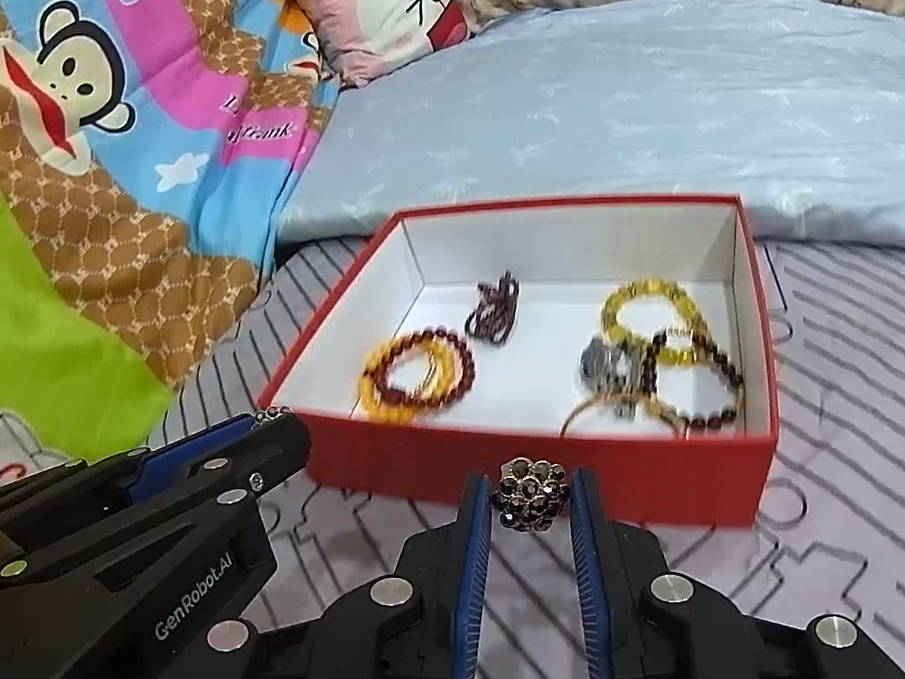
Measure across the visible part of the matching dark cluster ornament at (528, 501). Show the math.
Physical size ~ 1.8 cm
Opposite edges: (519, 531), (543, 458)
Size in the image = sqrt((543 - 519)**2 + (531 - 458)**2) = 77 px
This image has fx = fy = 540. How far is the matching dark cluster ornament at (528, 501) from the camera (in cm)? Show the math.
Depth = focal length * physical size / size in the image = 540 * 1.8 / 77 = 12.6 cm
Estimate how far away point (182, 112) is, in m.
0.50
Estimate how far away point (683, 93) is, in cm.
52.5
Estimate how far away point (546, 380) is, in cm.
30.2
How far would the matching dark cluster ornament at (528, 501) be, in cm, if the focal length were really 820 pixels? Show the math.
Depth = focal length * physical size / size in the image = 820 * 1.8 / 77 = 19.2 cm
